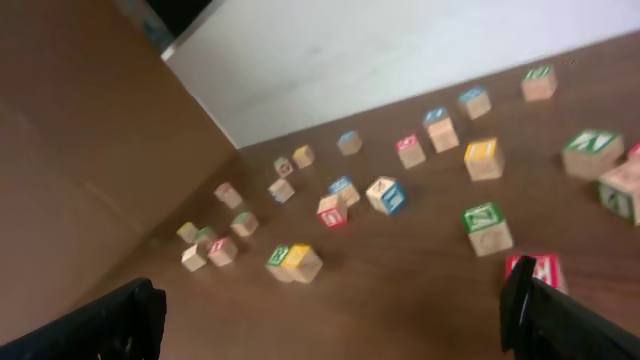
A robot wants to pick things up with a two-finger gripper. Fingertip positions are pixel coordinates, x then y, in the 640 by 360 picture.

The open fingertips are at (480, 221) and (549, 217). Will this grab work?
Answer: No

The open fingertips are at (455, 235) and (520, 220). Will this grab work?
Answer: Yes

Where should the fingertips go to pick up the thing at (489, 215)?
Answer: [[459, 245], [519, 225]]

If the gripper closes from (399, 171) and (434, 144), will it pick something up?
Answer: No

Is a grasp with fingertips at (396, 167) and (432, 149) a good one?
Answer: Yes

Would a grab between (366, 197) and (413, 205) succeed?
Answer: Yes

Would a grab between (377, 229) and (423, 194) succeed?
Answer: No

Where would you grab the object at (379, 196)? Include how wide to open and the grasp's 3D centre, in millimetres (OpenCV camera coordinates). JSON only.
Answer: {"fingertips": [[371, 220], [410, 184]], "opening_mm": 70, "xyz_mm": [93, 29, 409]}

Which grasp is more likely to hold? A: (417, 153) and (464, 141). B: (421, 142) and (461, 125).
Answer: B

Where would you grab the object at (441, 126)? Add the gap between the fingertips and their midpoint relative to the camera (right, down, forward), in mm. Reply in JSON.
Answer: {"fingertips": [[422, 141], [460, 126]], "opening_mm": 57, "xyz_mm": [181, -65, 474]}

